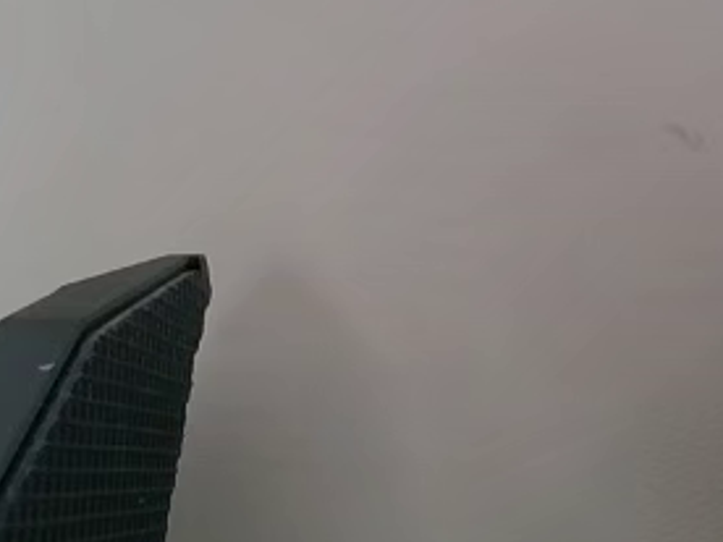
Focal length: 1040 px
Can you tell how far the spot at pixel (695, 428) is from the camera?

101 millimetres

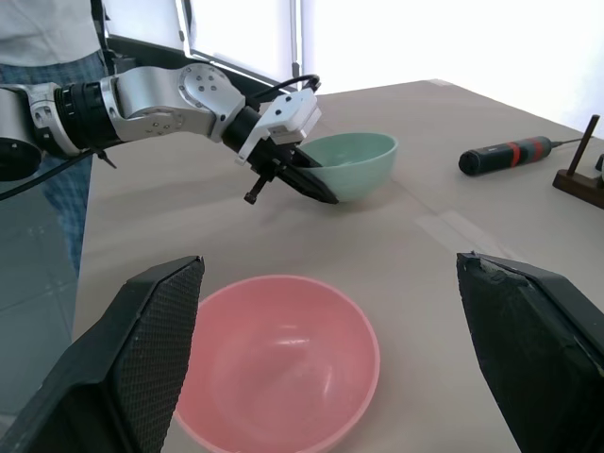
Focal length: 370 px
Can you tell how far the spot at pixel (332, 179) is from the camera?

408 millimetres

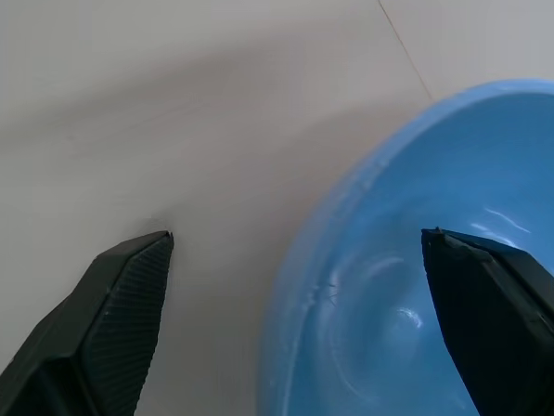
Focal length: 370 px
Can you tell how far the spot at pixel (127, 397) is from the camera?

69 millimetres

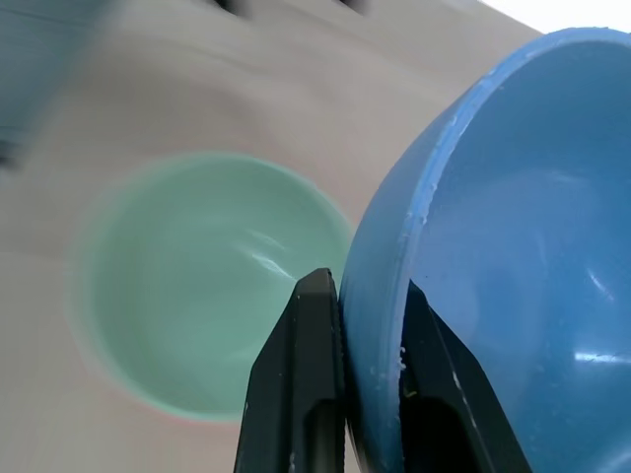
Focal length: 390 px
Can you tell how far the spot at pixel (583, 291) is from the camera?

144 millimetres

